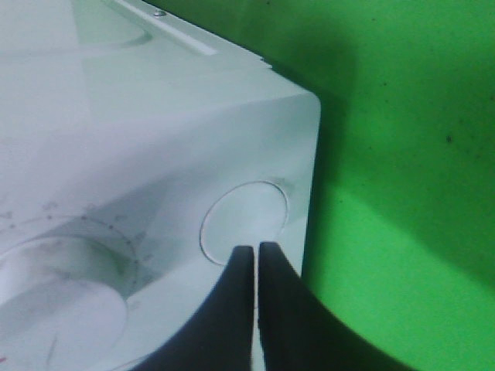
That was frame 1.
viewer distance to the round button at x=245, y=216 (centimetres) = 13.4
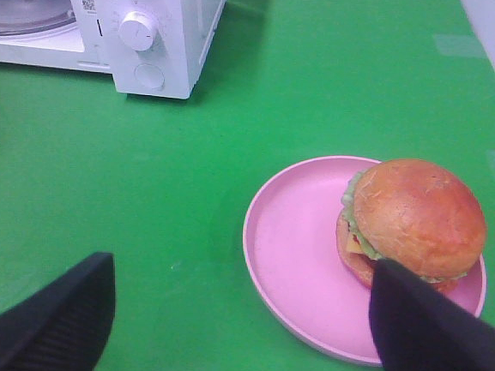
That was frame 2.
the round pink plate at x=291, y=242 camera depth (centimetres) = 40.5
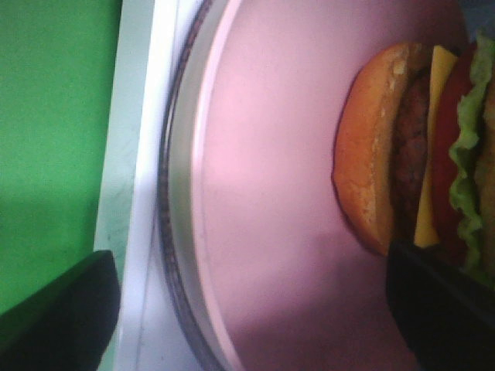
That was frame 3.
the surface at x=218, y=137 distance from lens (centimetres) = 13.6
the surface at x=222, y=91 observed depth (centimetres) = 13.4
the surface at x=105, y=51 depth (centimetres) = 15.3
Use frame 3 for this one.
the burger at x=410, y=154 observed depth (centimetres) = 16.2
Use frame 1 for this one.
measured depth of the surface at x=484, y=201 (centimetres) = 10.3
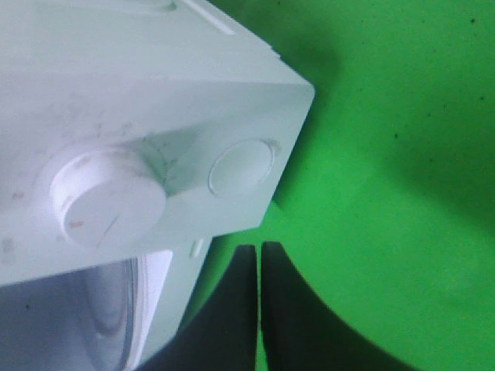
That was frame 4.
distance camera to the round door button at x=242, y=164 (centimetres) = 17.9
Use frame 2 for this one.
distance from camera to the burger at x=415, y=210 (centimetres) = 31.1
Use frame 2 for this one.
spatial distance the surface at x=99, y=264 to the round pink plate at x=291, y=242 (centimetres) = 31.2
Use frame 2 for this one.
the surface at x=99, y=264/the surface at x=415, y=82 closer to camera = surface at x=99, y=264
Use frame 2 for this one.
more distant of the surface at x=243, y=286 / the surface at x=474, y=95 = surface at x=474, y=95
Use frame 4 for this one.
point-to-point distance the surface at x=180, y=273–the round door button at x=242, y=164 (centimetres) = 8.4
